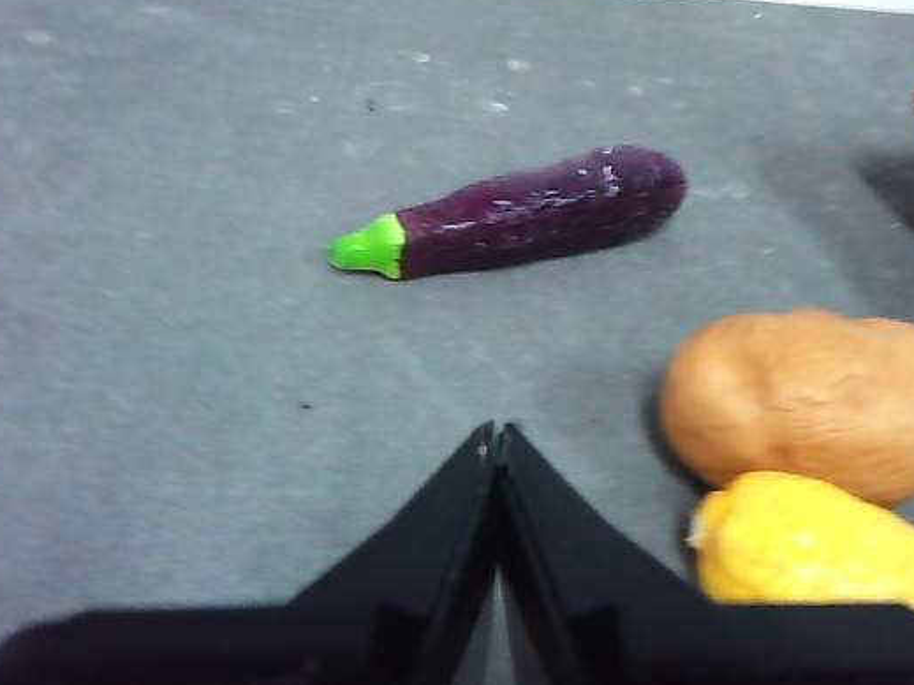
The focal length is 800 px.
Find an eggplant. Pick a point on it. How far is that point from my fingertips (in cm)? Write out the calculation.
Where the fingertips would meet: at (495, 450), depth: about 13.3 cm
Eggplant: at (601, 198), depth: about 35.2 cm
Ahead = object depth - fingertip depth = 35.2 - 13.3 = 21.9 cm
Right of the fingertips: about 4.6 cm
Down from the fingertips: about -6.7 cm
Distance = sqrt(ahead^2 + right^2 + down^2) = sqrt(21.9^2 + 4.6^2 + (-6.7)^2) = 23.4 cm
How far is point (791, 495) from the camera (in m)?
0.211
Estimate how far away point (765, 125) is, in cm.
50.6
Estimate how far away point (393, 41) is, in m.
0.558
